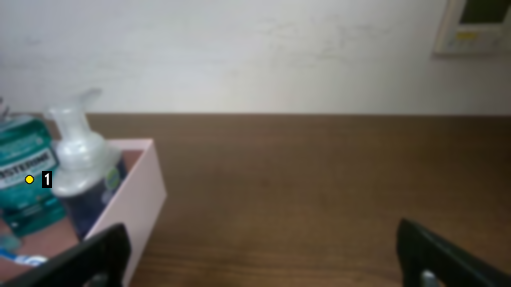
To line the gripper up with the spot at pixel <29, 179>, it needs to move 10 inches to the left.
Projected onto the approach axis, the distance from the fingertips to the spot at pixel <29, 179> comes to 7 inches.
